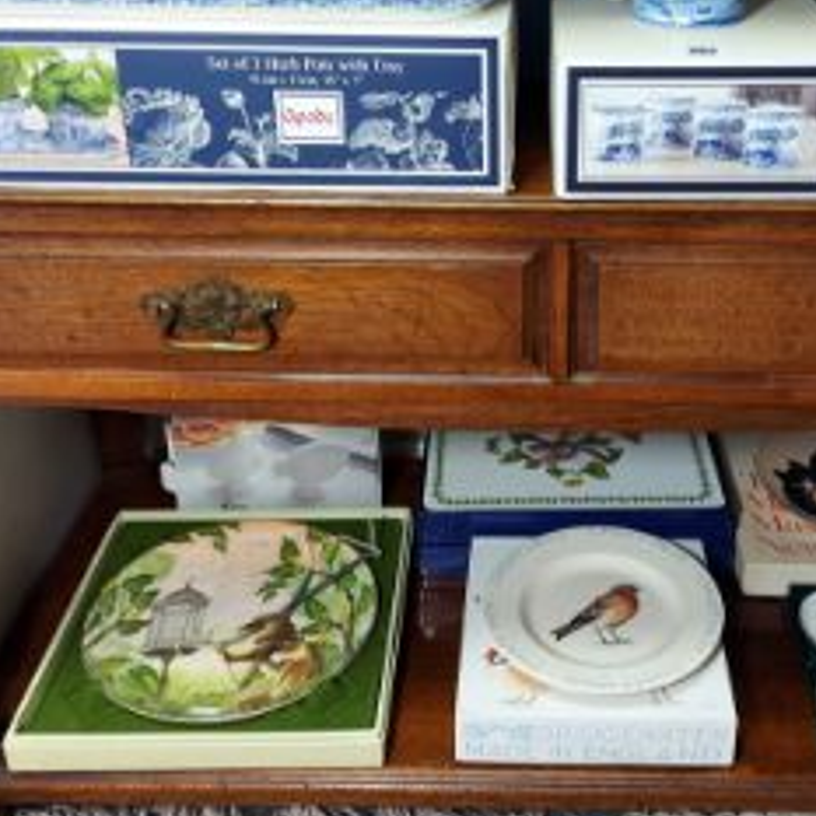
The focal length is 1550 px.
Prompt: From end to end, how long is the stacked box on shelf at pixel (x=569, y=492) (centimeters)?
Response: 24

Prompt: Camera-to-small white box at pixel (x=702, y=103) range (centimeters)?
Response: 91

